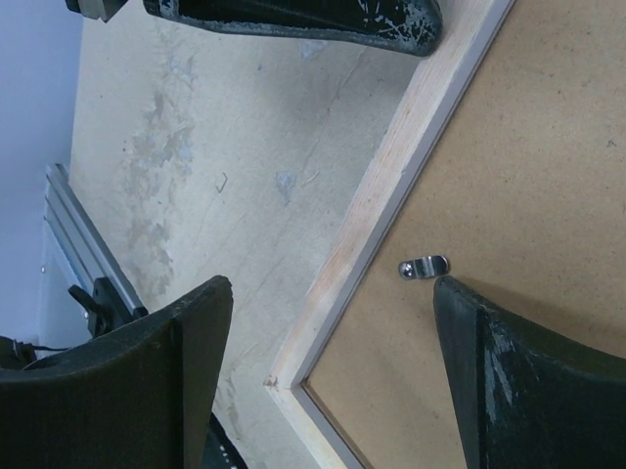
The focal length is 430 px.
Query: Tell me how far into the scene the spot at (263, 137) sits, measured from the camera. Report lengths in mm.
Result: 235mm
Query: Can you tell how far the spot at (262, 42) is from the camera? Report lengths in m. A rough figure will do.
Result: 0.23m
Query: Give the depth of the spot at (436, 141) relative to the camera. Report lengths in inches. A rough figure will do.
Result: 6in
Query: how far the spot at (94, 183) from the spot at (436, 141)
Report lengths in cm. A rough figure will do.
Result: 39cm
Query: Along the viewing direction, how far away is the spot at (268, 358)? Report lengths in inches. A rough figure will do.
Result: 10in
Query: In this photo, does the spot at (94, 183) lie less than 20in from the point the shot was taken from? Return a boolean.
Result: true
